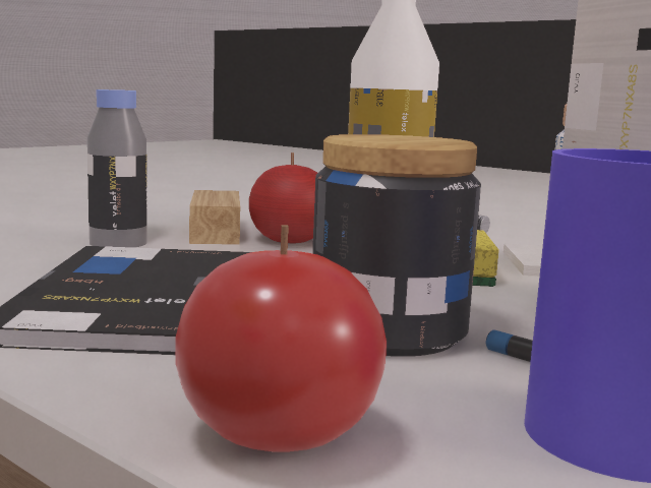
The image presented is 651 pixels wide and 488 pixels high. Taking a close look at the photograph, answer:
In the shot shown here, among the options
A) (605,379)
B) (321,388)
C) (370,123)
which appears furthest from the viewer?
(370,123)

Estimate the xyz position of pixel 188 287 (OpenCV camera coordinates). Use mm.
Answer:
(-80, 25, 437)

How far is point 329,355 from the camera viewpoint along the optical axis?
238 millimetres

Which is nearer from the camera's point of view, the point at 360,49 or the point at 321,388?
the point at 321,388

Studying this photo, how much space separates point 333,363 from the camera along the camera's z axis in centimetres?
23.9

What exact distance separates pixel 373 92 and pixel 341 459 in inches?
14.39

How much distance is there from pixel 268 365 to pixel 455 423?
0.100 meters

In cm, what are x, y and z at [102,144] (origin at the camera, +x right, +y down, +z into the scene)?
(-16.8, -7.5, 55.8)

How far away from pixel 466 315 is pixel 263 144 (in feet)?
4.252

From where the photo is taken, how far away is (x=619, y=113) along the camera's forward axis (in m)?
0.358

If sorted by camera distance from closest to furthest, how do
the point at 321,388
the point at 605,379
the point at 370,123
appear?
the point at 321,388, the point at 605,379, the point at 370,123

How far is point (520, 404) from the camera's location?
320 mm

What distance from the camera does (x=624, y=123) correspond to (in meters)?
0.355

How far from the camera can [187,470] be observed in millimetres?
251

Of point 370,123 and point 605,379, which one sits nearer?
point 605,379

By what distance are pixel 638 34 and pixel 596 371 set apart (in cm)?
16.9

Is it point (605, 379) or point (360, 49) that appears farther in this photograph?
point (360, 49)

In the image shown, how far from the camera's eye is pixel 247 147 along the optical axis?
5.060 feet

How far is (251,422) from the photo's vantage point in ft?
0.788

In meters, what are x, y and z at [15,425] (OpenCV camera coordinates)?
(-0.125, 0.073, 0.298)

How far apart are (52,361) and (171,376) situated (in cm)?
5.9

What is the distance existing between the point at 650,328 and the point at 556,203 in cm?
5.2

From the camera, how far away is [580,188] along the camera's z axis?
0.258 meters
